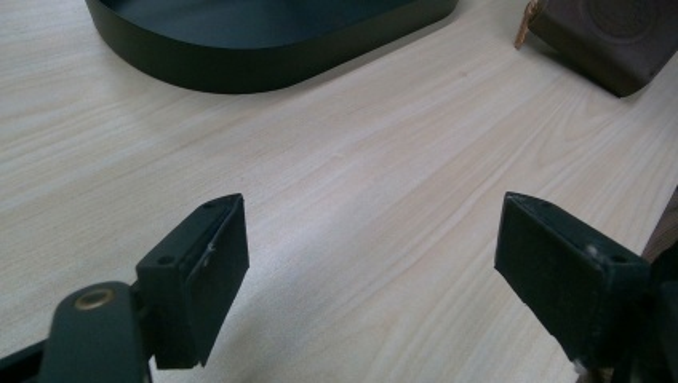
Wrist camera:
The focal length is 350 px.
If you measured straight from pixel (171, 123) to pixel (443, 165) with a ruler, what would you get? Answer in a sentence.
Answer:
The distance from pixel (171, 123) to pixel (443, 165) is 14 cm.
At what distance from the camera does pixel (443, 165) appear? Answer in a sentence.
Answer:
Pixel (443, 165) appears at a camera distance of 19 cm.
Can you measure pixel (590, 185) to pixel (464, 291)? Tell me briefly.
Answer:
Straight-line distance, pixel (590, 185) to pixel (464, 291): 12 cm.
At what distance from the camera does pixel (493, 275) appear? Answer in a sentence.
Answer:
The camera is separated from pixel (493, 275) by 16 cm.
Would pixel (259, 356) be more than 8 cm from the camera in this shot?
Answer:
Yes
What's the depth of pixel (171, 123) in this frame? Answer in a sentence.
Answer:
Looking through the camera, pixel (171, 123) is about 17 cm away.
